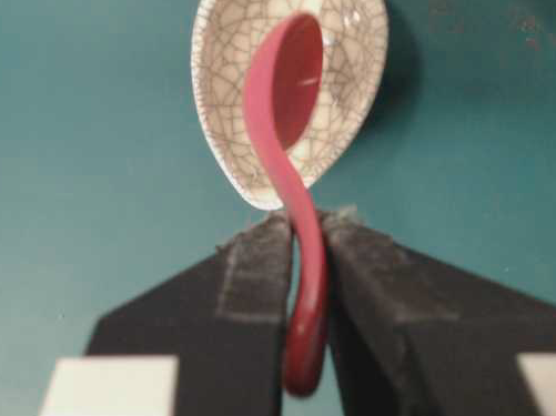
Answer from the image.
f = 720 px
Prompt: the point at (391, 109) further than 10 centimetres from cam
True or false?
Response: True

